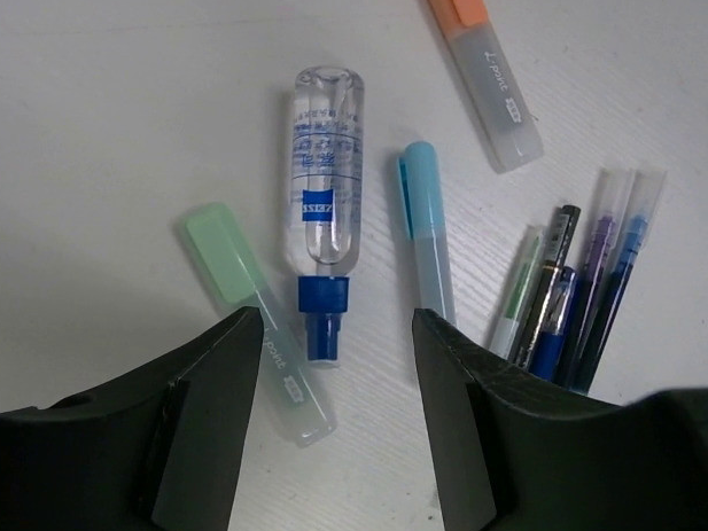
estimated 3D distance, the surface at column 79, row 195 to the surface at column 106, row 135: 29 millimetres
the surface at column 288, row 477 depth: 208 millimetres
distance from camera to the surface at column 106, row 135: 200 millimetres
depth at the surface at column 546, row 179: 239 millimetres
